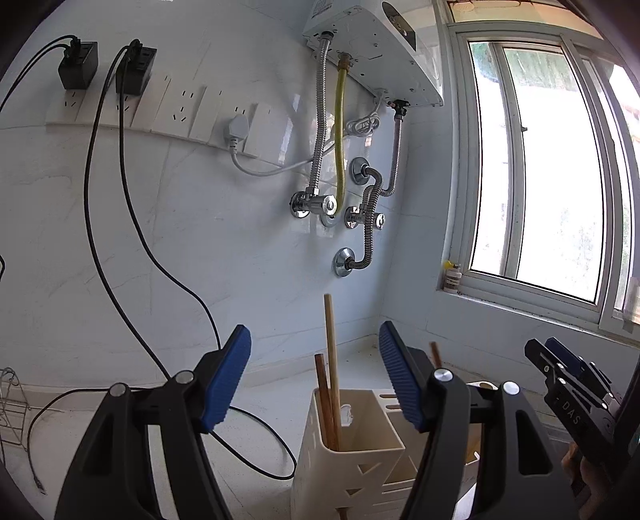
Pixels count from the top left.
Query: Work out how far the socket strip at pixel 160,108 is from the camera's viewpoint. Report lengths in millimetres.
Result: About 220mm.
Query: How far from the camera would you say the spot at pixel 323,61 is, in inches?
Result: About 11.7in.
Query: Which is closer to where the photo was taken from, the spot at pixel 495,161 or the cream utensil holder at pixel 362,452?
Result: The cream utensil holder at pixel 362,452.
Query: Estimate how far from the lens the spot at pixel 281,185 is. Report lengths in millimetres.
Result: About 389mm.
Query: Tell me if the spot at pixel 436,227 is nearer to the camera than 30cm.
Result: No.
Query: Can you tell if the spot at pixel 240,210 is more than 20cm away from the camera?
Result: Yes.
